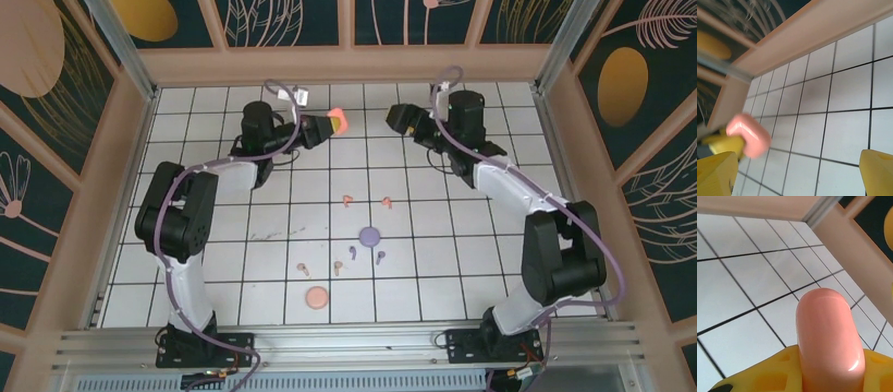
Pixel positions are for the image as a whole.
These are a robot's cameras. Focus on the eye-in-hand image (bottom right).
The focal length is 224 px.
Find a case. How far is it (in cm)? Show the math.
Pixel: (829, 345)
Edge pixels: (799, 355), (862, 347)
Size in the image = √((862 - 799)² + (355 - 347)²) = 64 px
Actual size ≈ 2.0 cm
Distance from the camera = focal length · actual size / size in the image = 224 · 2.0 / 64 = 7.0 cm
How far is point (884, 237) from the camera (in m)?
0.699
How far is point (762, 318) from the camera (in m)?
0.332
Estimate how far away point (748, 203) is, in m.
0.505
